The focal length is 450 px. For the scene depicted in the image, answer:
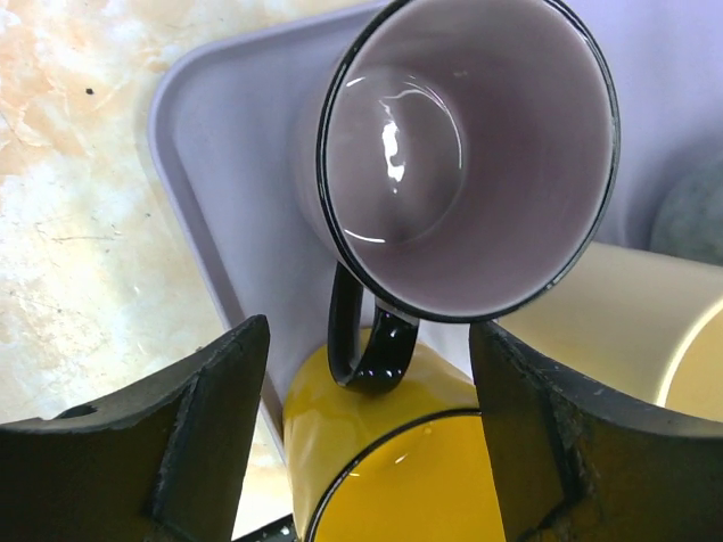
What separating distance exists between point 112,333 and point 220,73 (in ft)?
0.373

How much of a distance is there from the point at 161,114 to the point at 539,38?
134mm

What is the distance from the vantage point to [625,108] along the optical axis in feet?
0.735

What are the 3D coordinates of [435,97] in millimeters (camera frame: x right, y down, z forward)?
(30, -71, 182)

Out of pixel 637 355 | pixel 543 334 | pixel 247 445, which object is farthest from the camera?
pixel 543 334

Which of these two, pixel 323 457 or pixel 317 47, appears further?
pixel 317 47

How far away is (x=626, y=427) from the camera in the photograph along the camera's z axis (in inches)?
2.37

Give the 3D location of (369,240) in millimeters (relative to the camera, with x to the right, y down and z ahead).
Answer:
(4, -13, 195)

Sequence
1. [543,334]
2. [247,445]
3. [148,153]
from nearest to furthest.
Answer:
[247,445], [148,153], [543,334]

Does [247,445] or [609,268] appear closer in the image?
[247,445]

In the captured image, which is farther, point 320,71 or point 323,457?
point 320,71

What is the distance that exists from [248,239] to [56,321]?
0.270ft

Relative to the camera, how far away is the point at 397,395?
0.144m

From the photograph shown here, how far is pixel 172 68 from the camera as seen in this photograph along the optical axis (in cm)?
16.7

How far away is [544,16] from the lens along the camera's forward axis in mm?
117

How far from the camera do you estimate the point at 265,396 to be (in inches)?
8.15

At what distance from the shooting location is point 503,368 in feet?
0.364

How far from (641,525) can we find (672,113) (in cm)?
24.6

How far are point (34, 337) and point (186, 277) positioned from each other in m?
0.062

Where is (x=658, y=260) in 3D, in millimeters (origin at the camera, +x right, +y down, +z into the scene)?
(120, -4, 177)

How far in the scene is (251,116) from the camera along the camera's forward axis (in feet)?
0.585

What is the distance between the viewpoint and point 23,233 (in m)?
0.167
